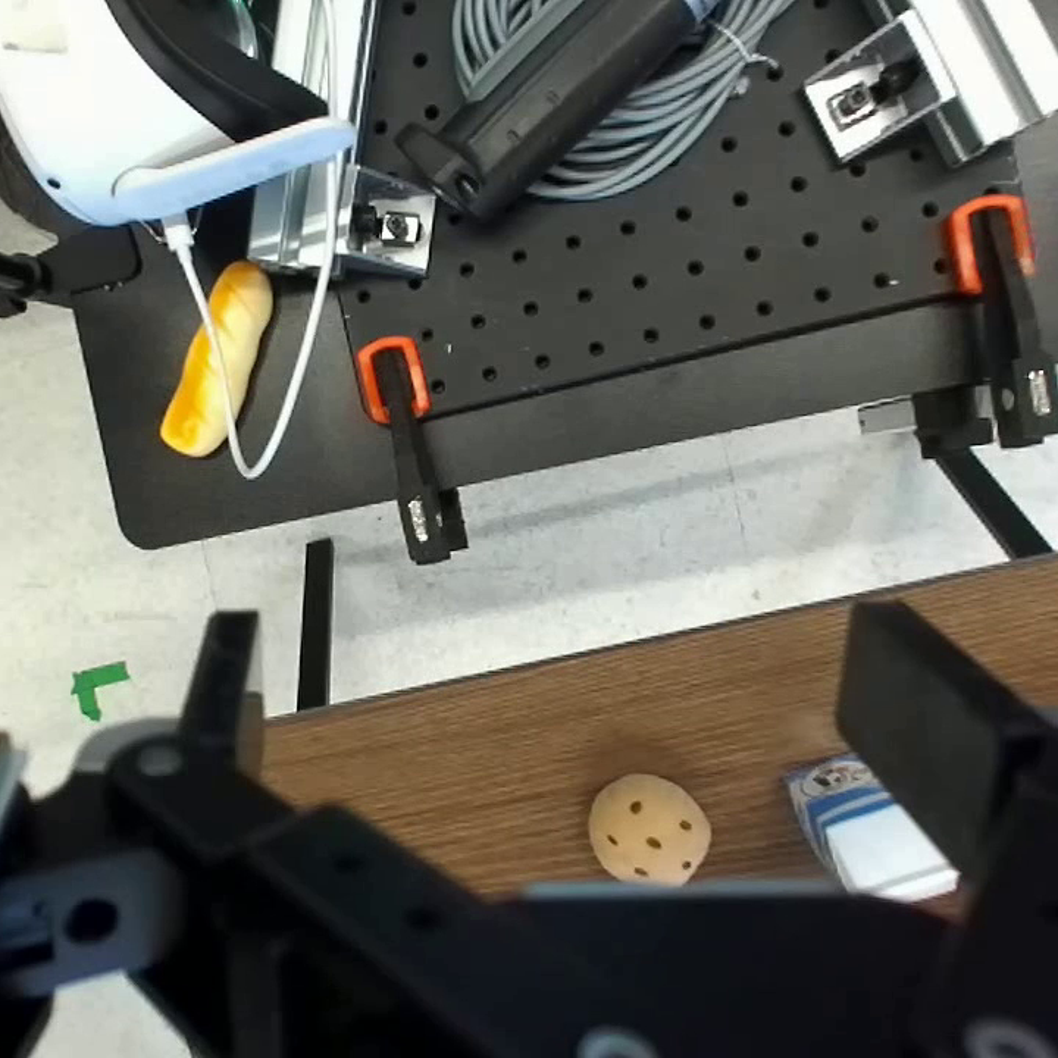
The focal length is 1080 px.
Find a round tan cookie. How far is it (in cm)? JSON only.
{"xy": [647, 825], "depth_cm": 53.2}
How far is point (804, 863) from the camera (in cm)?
52.7
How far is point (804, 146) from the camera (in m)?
0.49
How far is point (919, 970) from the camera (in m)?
0.08
